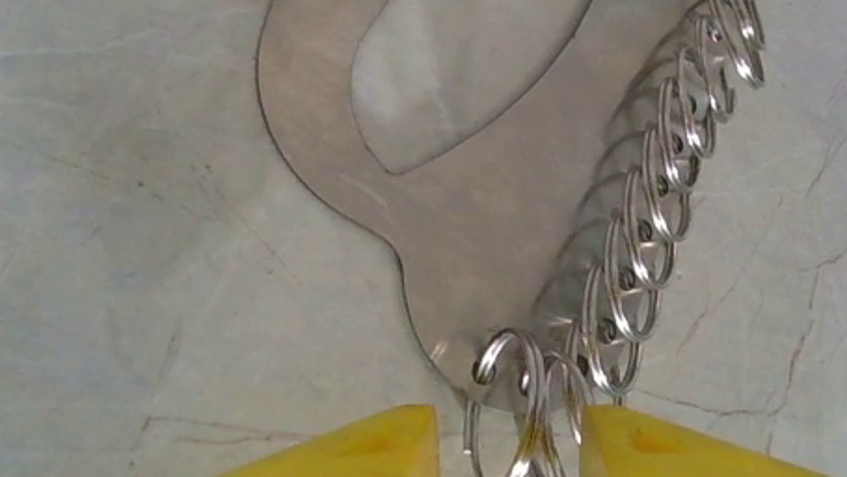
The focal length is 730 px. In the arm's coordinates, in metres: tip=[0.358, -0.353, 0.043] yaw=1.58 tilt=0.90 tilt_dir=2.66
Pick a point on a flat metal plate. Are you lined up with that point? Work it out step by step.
Flat metal plate: pixel (477, 0)
Where the gripper would land if lowered straight down: (437, 440)
Gap right in the image ~ 0.005 m
Gap up in the image ~ 0.074 m
Image right, in the arm's axes = (cos(yaw), sin(yaw)) = (cos(1.58), sin(1.58)) = (-0.009, 1.000)
Image up, in the arm's axes = (-sin(yaw), cos(yaw)) = (-1.000, -0.009)
Move = gap right * image right + gap up * image up = 0.005 * (-0.009, 1.000) + 0.074 * (-1.000, -0.009) = (-0.074, 0.004) m
New position = tip + move = (0.358, -0.353) + (-0.074, 0.004) = (0.284, -0.349) m
Distance to move = sqrt((-0.074)**2 + 0.004**2) = 0.074 m
Lined up (within 0.02 m)? 0.074 >= 0.02, so no
